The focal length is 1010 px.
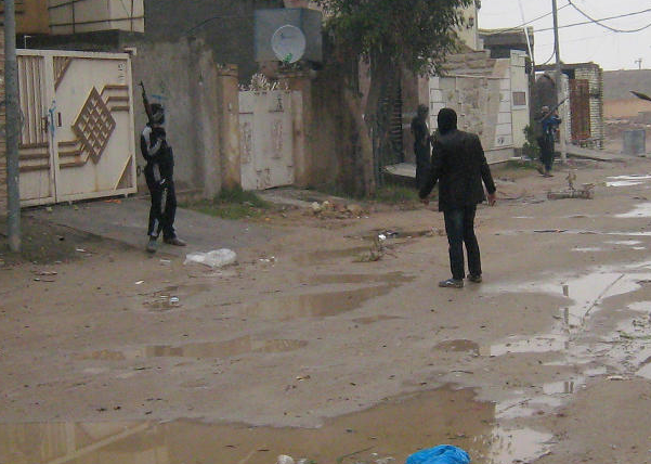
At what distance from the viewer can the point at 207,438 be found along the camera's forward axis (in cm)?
554

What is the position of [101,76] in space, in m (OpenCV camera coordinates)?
(-3.50, -2.43, 15.60)

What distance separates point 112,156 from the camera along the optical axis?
15.9 meters

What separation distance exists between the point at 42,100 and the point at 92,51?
5.67 ft

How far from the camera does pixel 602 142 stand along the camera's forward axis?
148 ft

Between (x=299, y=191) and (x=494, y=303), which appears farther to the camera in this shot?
(x=299, y=191)

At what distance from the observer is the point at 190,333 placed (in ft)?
27.7

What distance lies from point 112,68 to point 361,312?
8.43m

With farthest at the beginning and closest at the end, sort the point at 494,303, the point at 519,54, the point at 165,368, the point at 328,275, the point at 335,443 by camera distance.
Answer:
1. the point at 519,54
2. the point at 328,275
3. the point at 494,303
4. the point at 165,368
5. the point at 335,443

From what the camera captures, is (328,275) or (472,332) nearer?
(472,332)

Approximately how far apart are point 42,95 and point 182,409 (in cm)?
936

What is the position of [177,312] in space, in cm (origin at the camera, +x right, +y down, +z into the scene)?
(-139, 76, 945)

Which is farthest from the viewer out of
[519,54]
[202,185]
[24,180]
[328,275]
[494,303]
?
[519,54]

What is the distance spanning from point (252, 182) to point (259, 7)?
5893 mm

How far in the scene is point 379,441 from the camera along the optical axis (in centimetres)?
540

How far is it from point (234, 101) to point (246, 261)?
266 inches

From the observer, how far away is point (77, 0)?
16.4 m

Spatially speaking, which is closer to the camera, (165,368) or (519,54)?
(165,368)

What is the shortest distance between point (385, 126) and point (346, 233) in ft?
26.8

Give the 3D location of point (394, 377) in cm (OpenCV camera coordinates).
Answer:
(45, 96, 666)

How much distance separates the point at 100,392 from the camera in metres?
6.55

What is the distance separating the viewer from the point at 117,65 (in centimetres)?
1601

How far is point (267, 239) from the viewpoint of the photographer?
594 inches
